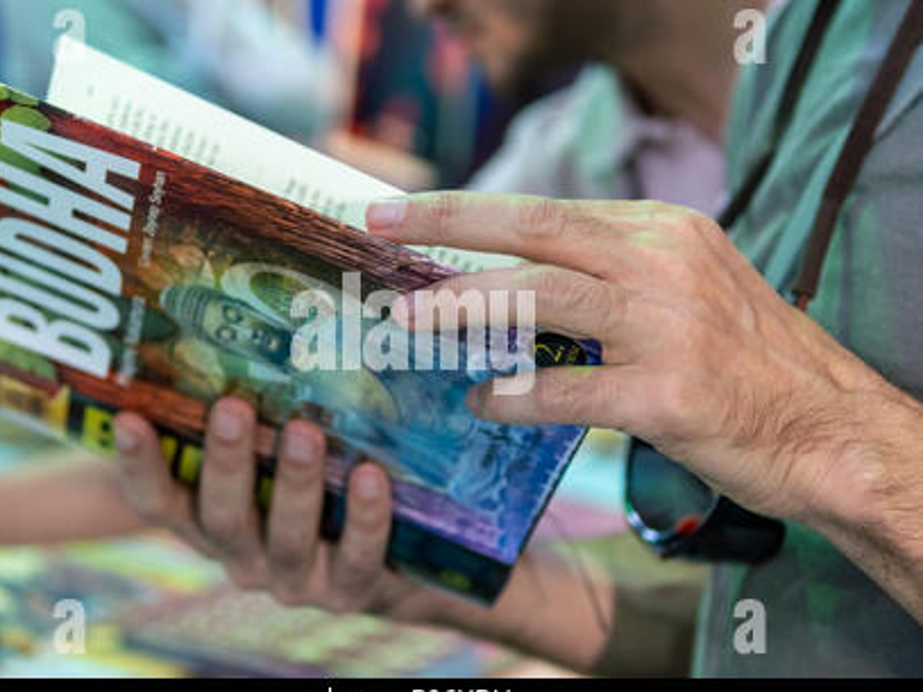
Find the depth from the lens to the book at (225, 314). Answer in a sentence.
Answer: The depth is 48.6 cm.
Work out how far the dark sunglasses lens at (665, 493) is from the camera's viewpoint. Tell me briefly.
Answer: Roughly 52.3 cm from the viewpoint.
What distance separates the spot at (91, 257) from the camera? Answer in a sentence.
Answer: That's 48.5 cm.
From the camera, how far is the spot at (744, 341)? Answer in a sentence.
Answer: That's 42.7 cm.
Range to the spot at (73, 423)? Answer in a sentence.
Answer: It's 54.6 cm away.
